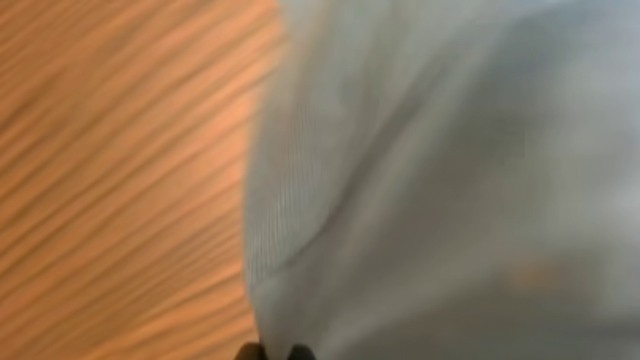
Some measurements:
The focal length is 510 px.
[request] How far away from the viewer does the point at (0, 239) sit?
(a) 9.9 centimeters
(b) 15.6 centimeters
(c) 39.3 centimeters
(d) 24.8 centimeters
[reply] (d) 24.8 centimeters
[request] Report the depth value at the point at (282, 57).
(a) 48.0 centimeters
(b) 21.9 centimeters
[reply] (b) 21.9 centimeters
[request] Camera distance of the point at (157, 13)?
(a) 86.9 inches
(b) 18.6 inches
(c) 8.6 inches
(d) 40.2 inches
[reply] (c) 8.6 inches
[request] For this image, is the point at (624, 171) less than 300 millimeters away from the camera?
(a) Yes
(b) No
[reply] (a) Yes
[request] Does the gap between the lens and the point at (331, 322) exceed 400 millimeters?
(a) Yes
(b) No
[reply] (b) No
